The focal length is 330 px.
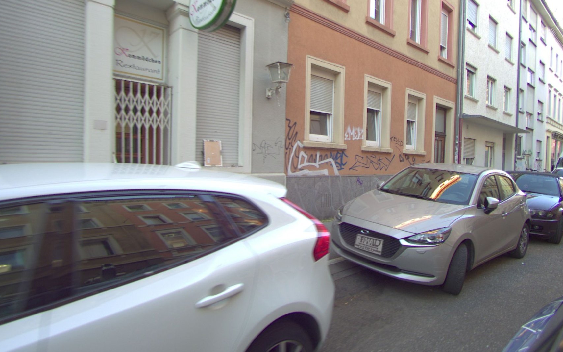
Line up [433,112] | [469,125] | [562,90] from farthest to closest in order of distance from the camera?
[562,90]
[469,125]
[433,112]

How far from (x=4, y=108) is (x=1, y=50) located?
0.68 m

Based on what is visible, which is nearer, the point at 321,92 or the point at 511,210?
the point at 511,210

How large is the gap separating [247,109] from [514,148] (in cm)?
1860

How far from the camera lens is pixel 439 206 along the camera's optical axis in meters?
4.17

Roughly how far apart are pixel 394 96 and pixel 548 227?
4.86 meters

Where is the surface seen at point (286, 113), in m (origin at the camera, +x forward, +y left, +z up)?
(6.83, -0.11, 1.27)

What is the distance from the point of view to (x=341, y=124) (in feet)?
26.5

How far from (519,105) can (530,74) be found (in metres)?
4.96

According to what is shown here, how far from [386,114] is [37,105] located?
8.35m

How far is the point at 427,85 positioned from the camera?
11.1 metres

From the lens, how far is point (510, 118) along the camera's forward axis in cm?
1788

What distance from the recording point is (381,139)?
9759 mm

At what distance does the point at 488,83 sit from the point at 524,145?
5955 millimetres

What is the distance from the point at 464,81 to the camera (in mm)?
13020

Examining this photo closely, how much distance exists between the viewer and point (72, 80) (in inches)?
172

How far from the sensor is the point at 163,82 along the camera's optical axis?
18.0ft

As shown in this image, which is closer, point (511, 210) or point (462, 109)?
point (511, 210)

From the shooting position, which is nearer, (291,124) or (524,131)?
(291,124)

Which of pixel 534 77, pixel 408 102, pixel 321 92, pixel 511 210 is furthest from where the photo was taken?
pixel 534 77

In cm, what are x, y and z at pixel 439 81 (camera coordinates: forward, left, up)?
(1158, -554, 320)

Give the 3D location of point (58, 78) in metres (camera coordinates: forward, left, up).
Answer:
(4.27, 3.01, 1.27)

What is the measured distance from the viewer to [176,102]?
5.34 metres
